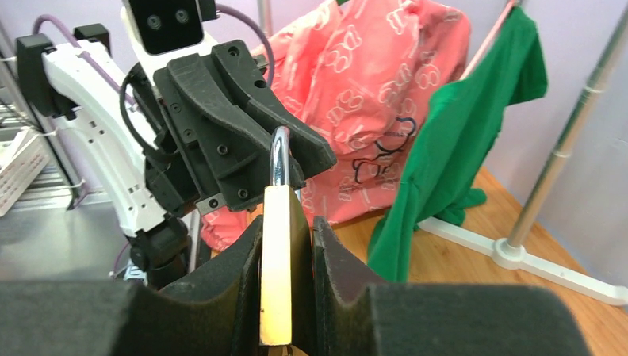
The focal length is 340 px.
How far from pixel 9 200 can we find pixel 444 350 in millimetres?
1023

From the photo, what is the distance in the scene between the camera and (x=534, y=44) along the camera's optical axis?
1.844 feet

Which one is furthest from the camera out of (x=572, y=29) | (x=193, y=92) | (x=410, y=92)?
(x=572, y=29)

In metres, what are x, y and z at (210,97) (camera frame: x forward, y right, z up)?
(0.198, -0.060, 0.047)

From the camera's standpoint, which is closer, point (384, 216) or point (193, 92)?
point (193, 92)

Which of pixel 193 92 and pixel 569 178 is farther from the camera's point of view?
pixel 569 178

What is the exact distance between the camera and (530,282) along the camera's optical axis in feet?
2.03

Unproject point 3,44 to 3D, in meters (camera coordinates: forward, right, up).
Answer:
(0.590, -0.550, 0.236)

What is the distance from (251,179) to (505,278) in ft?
1.96

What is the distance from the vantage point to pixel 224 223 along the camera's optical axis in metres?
0.64

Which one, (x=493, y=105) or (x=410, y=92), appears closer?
(x=493, y=105)

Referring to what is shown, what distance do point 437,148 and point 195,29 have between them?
0.32m

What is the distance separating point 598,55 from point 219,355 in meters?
0.78

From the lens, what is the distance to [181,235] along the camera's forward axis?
54.7 cm

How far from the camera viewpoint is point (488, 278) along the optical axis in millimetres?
627

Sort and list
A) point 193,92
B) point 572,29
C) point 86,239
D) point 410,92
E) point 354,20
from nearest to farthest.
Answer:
1. point 193,92
2. point 354,20
3. point 410,92
4. point 572,29
5. point 86,239

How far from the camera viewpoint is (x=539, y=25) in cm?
70.4

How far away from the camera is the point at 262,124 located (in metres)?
0.20

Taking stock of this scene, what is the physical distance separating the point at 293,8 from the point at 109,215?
1.934 ft

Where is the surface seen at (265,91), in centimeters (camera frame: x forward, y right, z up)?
(20.6, -3.0, 5.2)

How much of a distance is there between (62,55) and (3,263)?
522 millimetres

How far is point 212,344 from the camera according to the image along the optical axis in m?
0.06

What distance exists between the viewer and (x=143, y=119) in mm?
343
